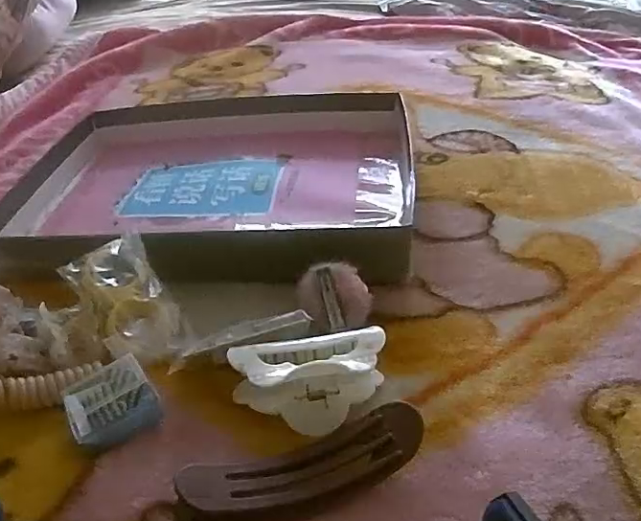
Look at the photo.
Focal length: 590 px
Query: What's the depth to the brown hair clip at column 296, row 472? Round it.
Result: About 23 centimetres
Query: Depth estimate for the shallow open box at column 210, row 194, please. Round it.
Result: About 45 centimetres
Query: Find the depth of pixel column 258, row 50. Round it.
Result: About 75 centimetres
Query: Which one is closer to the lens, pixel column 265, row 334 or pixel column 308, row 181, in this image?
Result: Pixel column 265, row 334
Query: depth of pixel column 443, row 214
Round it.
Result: About 42 centimetres
